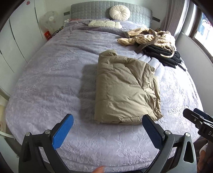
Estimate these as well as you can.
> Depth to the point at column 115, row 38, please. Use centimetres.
77.9cm
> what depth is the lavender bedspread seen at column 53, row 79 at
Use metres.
0.447m
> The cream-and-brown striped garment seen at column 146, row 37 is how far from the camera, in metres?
0.536m
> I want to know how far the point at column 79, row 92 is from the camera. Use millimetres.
412mm
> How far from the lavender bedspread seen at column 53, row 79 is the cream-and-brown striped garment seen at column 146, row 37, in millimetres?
792mm
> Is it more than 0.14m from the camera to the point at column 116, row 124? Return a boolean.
true
